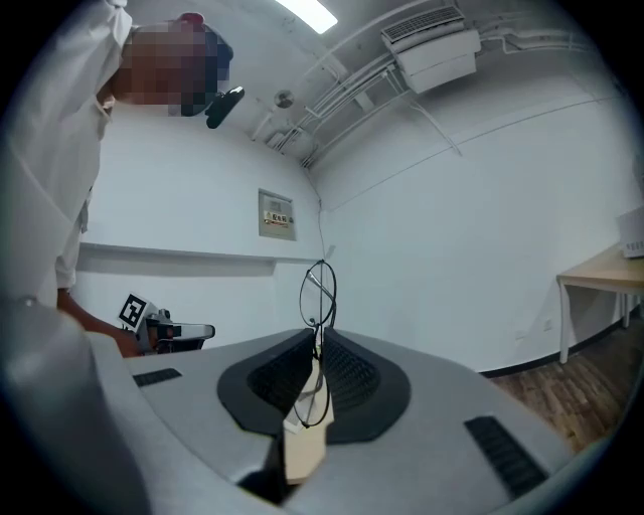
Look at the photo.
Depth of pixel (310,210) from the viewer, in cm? It's about 201.0 centimeters away.
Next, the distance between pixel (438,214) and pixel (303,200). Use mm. Around 1588 millimeters, point to point.
